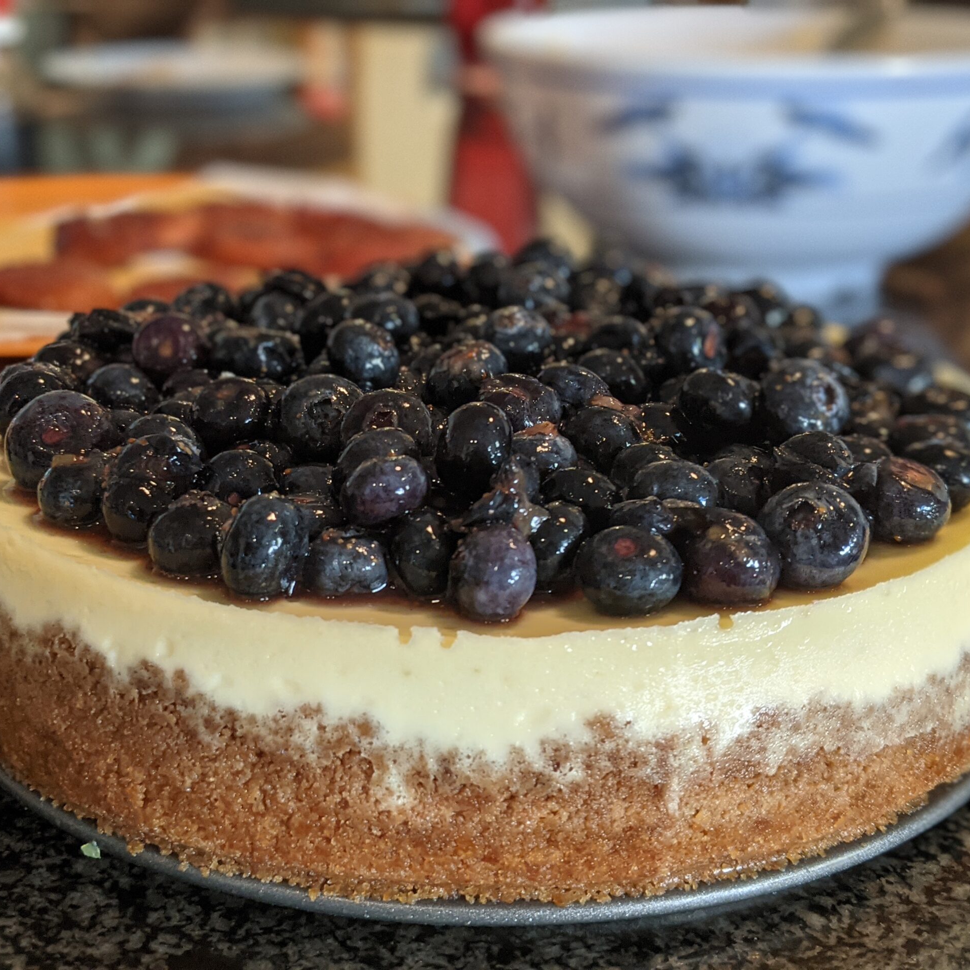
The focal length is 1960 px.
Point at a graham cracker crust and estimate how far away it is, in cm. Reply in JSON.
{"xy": [445, 795], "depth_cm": 37.3}
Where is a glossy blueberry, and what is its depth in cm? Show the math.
Location: (816, 534)
Edges: (789, 486), (842, 581)
Size in the image = √((842 - 789)² + (581 - 486)²) = 109 px
True size ≈ 2.1 cm
Depth = focal length · true size / size in the image = 1960 · 2.1 / 109 = 37.8 cm
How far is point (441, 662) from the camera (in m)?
0.367
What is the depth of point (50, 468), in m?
0.403
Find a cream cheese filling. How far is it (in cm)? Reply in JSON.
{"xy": [528, 650], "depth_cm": 36.6}
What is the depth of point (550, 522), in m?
0.380
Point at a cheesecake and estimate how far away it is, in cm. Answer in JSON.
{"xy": [476, 701], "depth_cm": 36.9}
